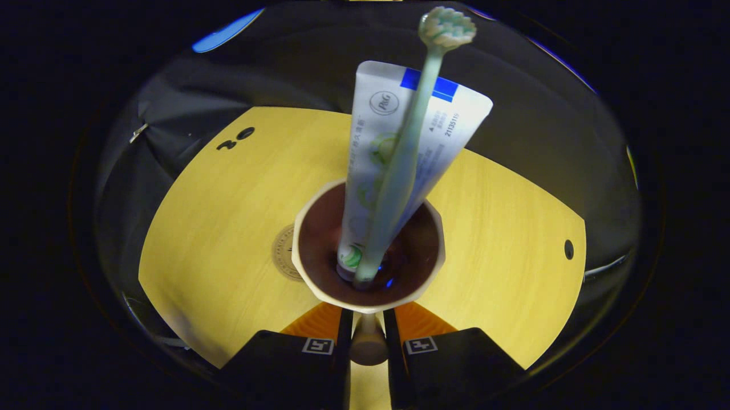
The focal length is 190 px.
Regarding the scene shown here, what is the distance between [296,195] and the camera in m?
0.267

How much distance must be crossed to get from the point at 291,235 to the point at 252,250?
0.220ft

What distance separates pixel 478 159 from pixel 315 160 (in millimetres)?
317

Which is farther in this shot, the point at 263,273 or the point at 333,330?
the point at 263,273

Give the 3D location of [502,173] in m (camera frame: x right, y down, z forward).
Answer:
(0.281, -0.086, 0.294)

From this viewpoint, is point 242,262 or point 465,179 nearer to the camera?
point 242,262

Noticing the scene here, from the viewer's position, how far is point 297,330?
0.247 ft

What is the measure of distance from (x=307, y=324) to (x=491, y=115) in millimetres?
357

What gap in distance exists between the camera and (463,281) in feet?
0.674

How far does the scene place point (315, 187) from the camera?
0.899 feet

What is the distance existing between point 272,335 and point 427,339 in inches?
2.98

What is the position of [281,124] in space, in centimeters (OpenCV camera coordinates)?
(-20.1, -23.0, 36.0)

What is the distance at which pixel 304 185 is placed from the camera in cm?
27.6

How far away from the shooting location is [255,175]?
288 mm

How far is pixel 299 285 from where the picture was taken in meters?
0.205

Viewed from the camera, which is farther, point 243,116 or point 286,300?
point 243,116

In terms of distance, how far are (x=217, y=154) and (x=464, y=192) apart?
21.88 inches

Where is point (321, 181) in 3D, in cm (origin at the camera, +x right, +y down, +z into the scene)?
(-7.0, -5.0, 27.9)

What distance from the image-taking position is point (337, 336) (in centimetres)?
7.2

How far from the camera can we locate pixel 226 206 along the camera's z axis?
257mm

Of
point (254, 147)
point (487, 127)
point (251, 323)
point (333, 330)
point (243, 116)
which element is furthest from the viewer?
point (243, 116)

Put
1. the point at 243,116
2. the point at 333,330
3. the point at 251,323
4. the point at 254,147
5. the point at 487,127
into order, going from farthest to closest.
the point at 243,116 > the point at 254,147 > the point at 487,127 > the point at 251,323 > the point at 333,330

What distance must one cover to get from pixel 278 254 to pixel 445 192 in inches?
10.64
